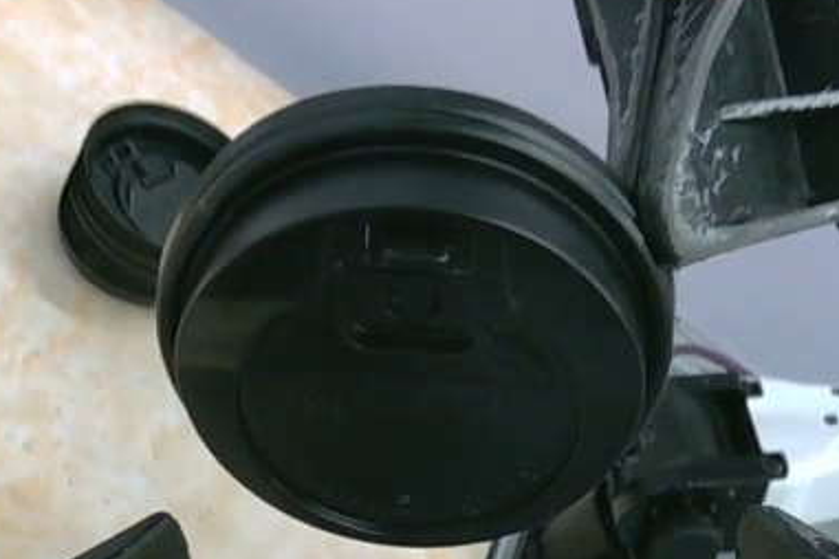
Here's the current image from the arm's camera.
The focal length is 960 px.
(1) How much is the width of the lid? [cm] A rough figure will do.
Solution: 8
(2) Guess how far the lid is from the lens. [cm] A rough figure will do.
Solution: 14
